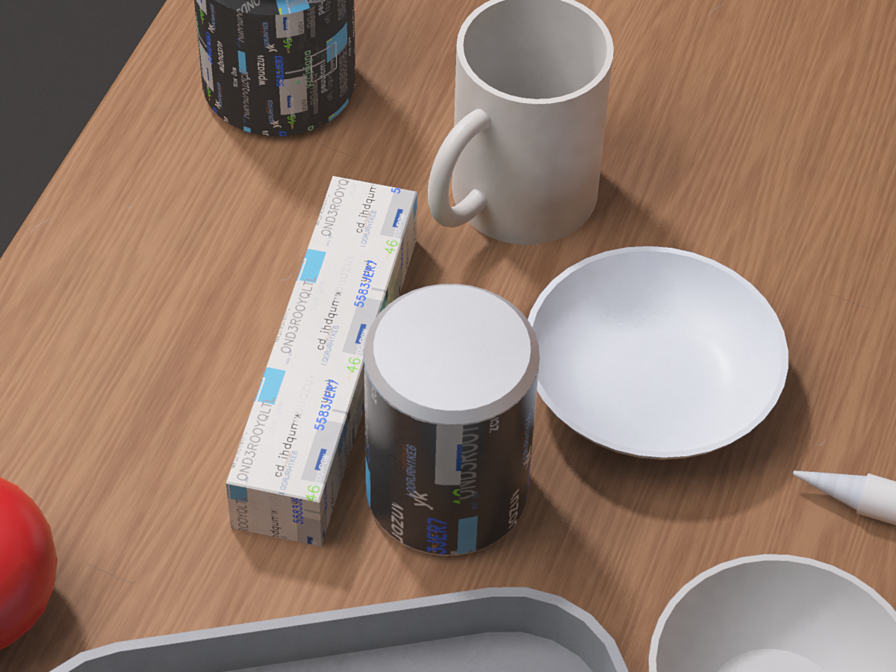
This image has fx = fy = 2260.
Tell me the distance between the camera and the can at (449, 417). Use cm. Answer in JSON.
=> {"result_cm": 92.8}
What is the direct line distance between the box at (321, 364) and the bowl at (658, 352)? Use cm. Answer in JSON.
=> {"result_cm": 16.6}
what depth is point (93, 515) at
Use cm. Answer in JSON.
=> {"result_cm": 102.3}
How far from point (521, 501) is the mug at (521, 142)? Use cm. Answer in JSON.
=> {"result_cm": 17.4}
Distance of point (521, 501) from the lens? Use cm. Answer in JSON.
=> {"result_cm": 101.2}
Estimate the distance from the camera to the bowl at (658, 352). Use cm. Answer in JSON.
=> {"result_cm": 108.1}
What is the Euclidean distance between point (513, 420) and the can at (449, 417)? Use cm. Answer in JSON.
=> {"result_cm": 3.1}
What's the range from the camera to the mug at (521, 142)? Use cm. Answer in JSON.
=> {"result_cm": 106.6}
